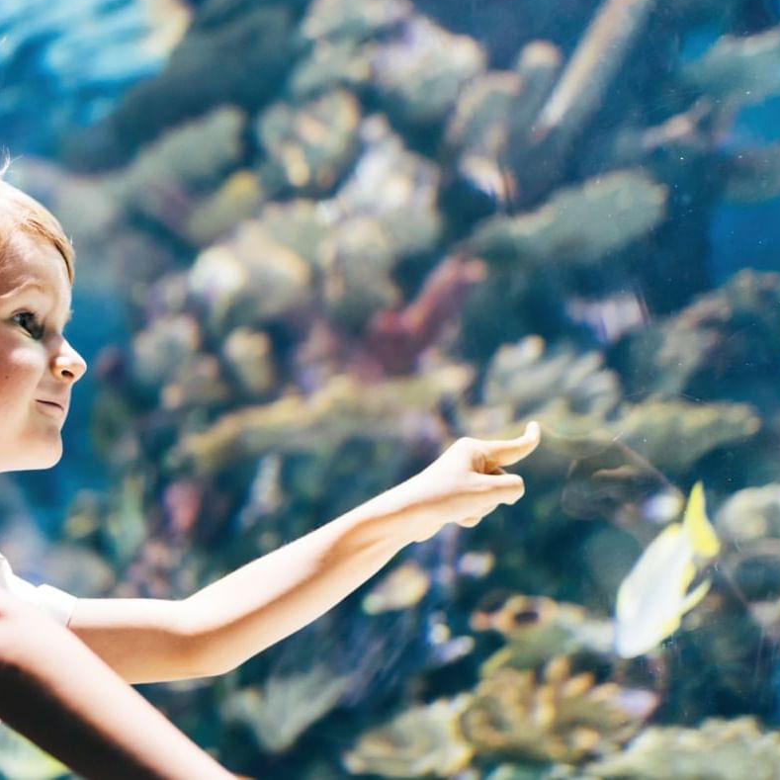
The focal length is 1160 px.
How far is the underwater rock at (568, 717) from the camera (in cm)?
228.7
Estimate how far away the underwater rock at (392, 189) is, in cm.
263.3
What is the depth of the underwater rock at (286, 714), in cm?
250.4
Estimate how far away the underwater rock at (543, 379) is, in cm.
238.7
